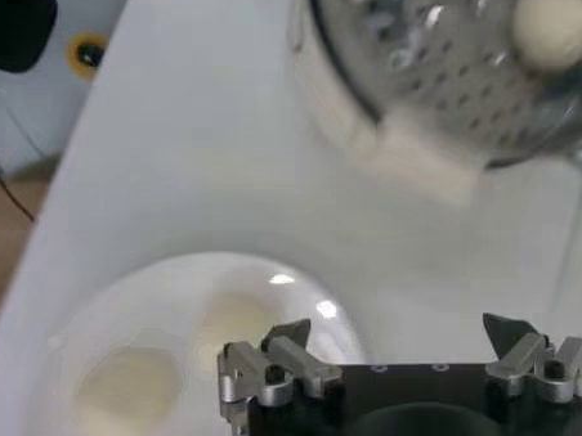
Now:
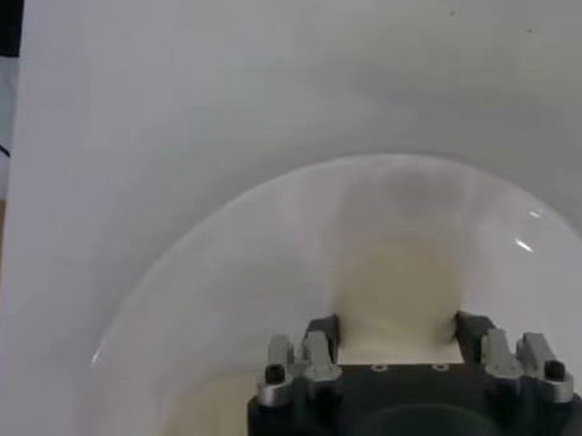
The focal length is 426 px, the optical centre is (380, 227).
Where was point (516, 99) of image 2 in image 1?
[330, 234]
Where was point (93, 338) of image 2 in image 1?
[55, 317]
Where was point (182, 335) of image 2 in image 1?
[107, 325]
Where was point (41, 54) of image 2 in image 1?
[71, 164]
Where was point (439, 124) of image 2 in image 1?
[282, 239]
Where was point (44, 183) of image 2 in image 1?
[53, 229]
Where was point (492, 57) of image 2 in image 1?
[321, 209]
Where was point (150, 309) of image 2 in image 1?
[94, 308]
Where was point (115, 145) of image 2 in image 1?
[98, 217]
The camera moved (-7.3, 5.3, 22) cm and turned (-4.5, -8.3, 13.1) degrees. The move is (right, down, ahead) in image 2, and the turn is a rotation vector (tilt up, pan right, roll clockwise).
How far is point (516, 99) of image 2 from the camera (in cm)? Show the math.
Same point in image 1: (330, 234)
Lens distortion: small
Without the rotation = (330, 234) rotated by (4.5, 8.3, -13.1) degrees = (390, 205)
Parallax in x = 390 - 516 = -126 px
Pixels from centre = 390 - 380 = 10 px
Depth = (focal length × move right - pixels from centre × move ahead) / parallax = (426 × (-7.3) - 10 × 22) / (-126) = (-3109.8 - 220) / (-126) = -3329.8 / (-126) = 26.4 cm
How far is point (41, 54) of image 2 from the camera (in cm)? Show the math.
Same point in image 1: (71, 164)
Lens distortion: small
Without the rotation = (71, 164) rotated by (4.5, 8.3, -13.1) degrees = (145, 196)
Parallax in y = 196 - 54 = 142 px
Pixels from centre = 196 - 227 = -31 px
Depth = (focal length × move down - pixels from centre × move ahead) / parallax = (426 × 5.3 - (-31) × 22) / 142 = (2257.8 - (-682)) / 142 = 2939.8 / 142 = 20.7 cm
